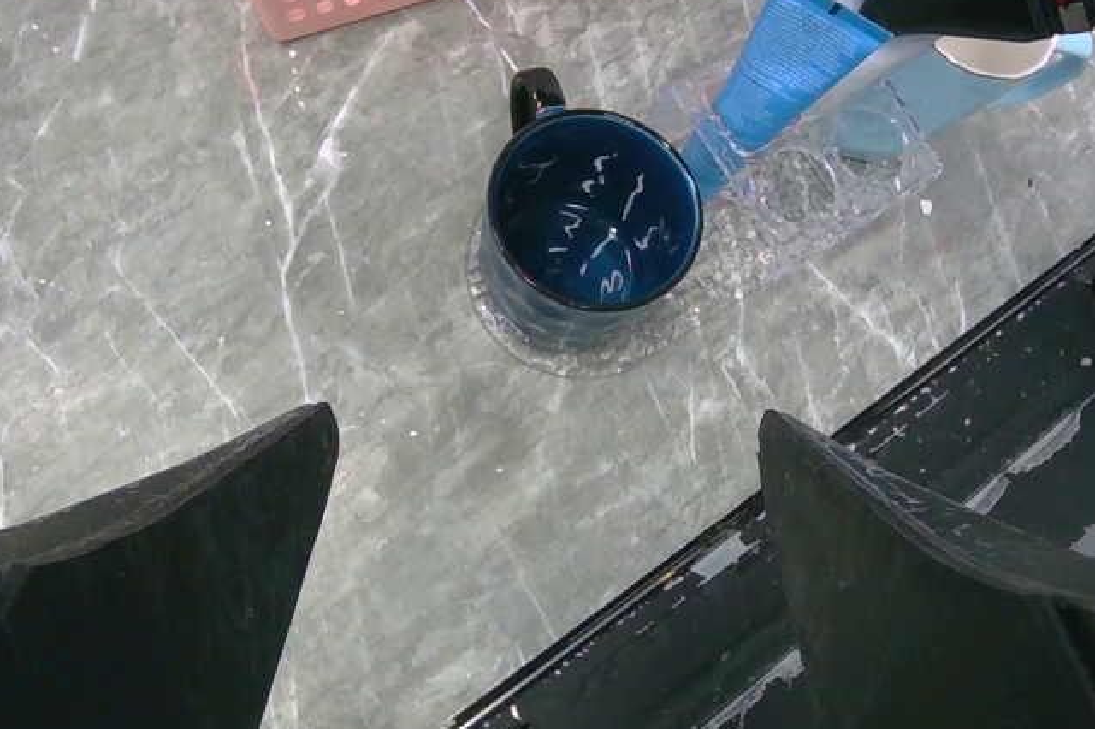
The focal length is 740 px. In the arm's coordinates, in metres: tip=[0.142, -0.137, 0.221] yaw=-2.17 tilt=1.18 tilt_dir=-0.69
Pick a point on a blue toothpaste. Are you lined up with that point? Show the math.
Blue toothpaste: pixel (810, 40)
Spot straight below the gripper: (465, 495)
Gap right in the image ≈ 0.110 m
Gap up in the image ≈ 0.160 m
Image right, in the arm's axes = (cos(yaw), sin(yaw)) = (cos(-2.17), sin(-2.17)) = (-0.564, -0.826)
Image up, in the arm's axes = (-sin(yaw), cos(yaw)) = (0.826, -0.564)
Move = gap right · image right + gap up · image up = 0.110 · (-0.564, -0.826) + 0.160 · (0.826, -0.564) = (0.070, -0.181) m
New position = tip + move = (0.142, -0.137) + (0.070, -0.181) = (0.212, -0.318) m
Distance to move = √(0.070² + (-0.181)²) = 0.194 m
Lined up (within 0.02 m)? 0.194 ≥ 0.02, so no
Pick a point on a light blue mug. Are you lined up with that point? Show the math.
Light blue mug: pixel (972, 74)
Spot straight below the gripper: (465, 495)
Gap right in the image ≈ 0.204 m
Gap up in the image ≈ 0.178 m
Image right, in the arm's axes = (cos(yaw), sin(yaw)) = (cos(-2.17), sin(-2.17)) = (-0.564, -0.826)
Image up, in the arm's axes = (-sin(yaw), cos(yaw)) = (0.826, -0.564)
Move = gap right · image right + gap up · image up = 0.204 · (-0.564, -0.826) + 0.178 · (0.826, -0.564) = (0.032, -0.269) m
New position = tip + move = (0.142, -0.137) + (0.032, -0.269) = (0.174, -0.406) m
Distance to move = √(0.032² + (-0.269)²) = 0.271 m
Lined up (within 0.02 m)? 0.271 ≥ 0.02, so no
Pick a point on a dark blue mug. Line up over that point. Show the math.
Dark blue mug: pixel (594, 199)
Spot straight below the gripper: (465, 495)
Gap right in the image ≈ 0.053 m
Gap up in the image ≈ 0.140 m
Image right, in the arm's axes = (cos(yaw), sin(yaw)) = (cos(-2.17), sin(-2.17)) = (-0.564, -0.826)
Image up, in the arm's axes = (-sin(yaw), cos(yaw)) = (0.826, -0.564)
Move = gap right · image right + gap up · image up = 0.053 · (-0.564, -0.826) + 0.140 · (0.826, -0.564) = (0.086, -0.123) m
New position = tip + move = (0.142, -0.137) + (0.086, -0.123) = (0.228, -0.260) m
Distance to move = √(0.086² + (-0.123)²) = 0.150 m
Lined up already (within 0.02 m)? 0.150 ≥ 0.02, so no
